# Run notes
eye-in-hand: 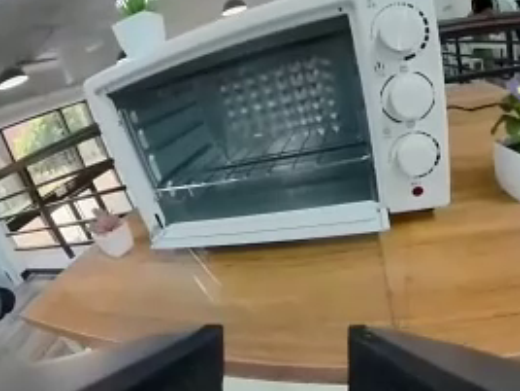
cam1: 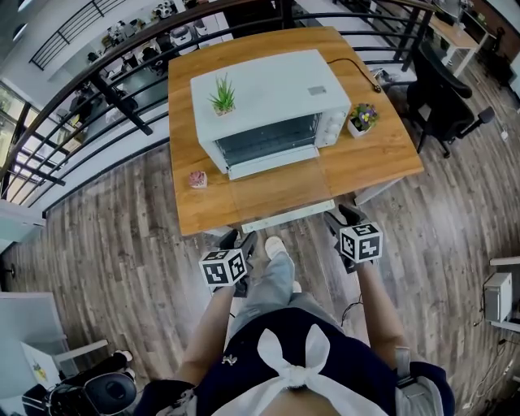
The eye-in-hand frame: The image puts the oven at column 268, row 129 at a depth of 57.6 cm.
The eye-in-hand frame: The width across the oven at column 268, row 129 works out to 25.7 cm.
